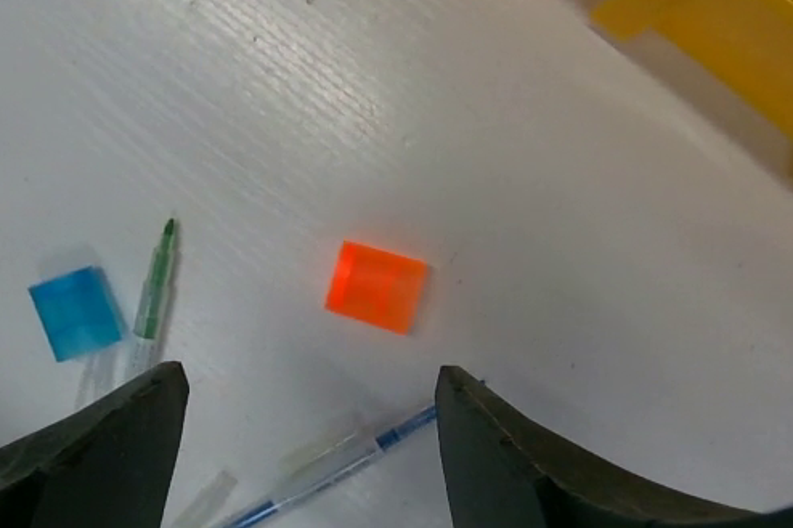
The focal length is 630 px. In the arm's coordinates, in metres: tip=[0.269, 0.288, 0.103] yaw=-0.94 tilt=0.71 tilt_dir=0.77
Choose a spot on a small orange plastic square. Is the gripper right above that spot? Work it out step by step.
Small orange plastic square: pixel (379, 286)
Where the gripper would land: (345, 315)
Error right in the image: about 0.012 m
Error up in the image: about 0.011 m
Image right, in the arm's axes = (cos(yaw), sin(yaw)) = (cos(-0.94), sin(-0.94)) = (0.590, -0.808)
Image up, in the arm's axes = (-sin(yaw), cos(yaw)) = (0.808, 0.590)
Move = error right * image right + error up * image up = 0.012 * (0.590, -0.808) + 0.011 * (0.808, 0.590) = (0.016, -0.003) m
Target = tip + move = (0.269, 0.288) + (0.016, -0.003) = (0.285, 0.285) m
Distance to move = sqrt(0.016^2 + (-0.003)^2) = 0.016 m
Lined up (within 0.02 m)? 0.016 < 0.02, so yes
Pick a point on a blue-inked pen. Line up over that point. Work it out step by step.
Blue-inked pen: pixel (318, 472)
Where the gripper would land: (345, 315)
Error right in the image: about -0.012 m
Error up in the image: about -0.064 m
Image right, in the arm's axes = (cos(yaw), sin(yaw)) = (cos(-0.94), sin(-0.94)) = (0.590, -0.808)
Image up, in the arm's axes = (-sin(yaw), cos(yaw)) = (0.808, 0.590)
Move = error right * image right + error up * image up = -0.012 * (0.590, -0.808) + (-0.064) * (0.808, 0.590) = (-0.059, -0.028) m
Target = tip + move = (0.269, 0.288) + (-0.059, -0.028) = (0.210, 0.260) m
Distance to move = sqrt((-0.059)^2 + (-0.028)^2) = 0.065 m
Lined up to begin with (within 0.02 m)? 0.065 >= 0.02, so no
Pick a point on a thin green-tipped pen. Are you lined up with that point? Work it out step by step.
Thin green-tipped pen: pixel (154, 280)
Where the gripper would land: (345, 315)
Error right in the image: about -0.071 m
Error up in the image: about 0.012 m
Image right, in the arm's axes = (cos(yaw), sin(yaw)) = (cos(-0.94), sin(-0.94)) = (0.590, -0.808)
Image up, in the arm's axes = (-sin(yaw), cos(yaw)) = (0.808, 0.590)
Move = error right * image right + error up * image up = -0.071 * (0.590, -0.808) + 0.012 * (0.808, 0.590) = (-0.032, 0.064) m
Target = tip + move = (0.269, 0.288) + (-0.032, 0.064) = (0.237, 0.352) m
Distance to move = sqrt((-0.032)^2 + 0.064^2) = 0.072 m
Lined up (within 0.02 m)? 0.072 >= 0.02, so no
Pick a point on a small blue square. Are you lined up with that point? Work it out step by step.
Small blue square: pixel (74, 315)
Where the gripper would land: (345, 315)
Error right in the image: about -0.101 m
Error up in the image: about -0.001 m
Image right, in the arm's axes = (cos(yaw), sin(yaw)) = (cos(-0.94), sin(-0.94)) = (0.590, -0.808)
Image up, in the arm's axes = (-sin(yaw), cos(yaw)) = (0.808, 0.590)
Move = error right * image right + error up * image up = -0.101 * (0.590, -0.808) + (-0.001) * (0.808, 0.590) = (-0.060, 0.081) m
Target = tip + move = (0.269, 0.288) + (-0.060, 0.081) = (0.209, 0.369) m
Distance to move = sqrt((-0.060)^2 + 0.081^2) = 0.101 m
Lined up (within 0.02 m)? 0.101 >= 0.02, so no
